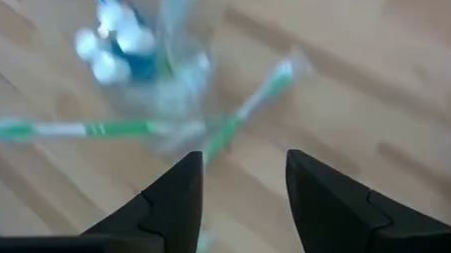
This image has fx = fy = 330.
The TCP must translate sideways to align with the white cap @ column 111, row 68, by 96 mm left.
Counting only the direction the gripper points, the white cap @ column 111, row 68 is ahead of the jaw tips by 157 mm.
